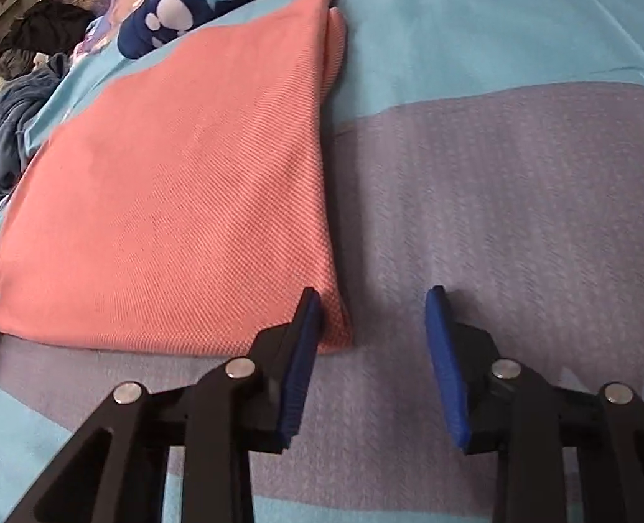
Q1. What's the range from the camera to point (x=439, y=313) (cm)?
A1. about 10.3 centimetres

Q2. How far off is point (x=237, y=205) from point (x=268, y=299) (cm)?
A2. about 5.1 centimetres

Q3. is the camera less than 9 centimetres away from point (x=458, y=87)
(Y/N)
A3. N

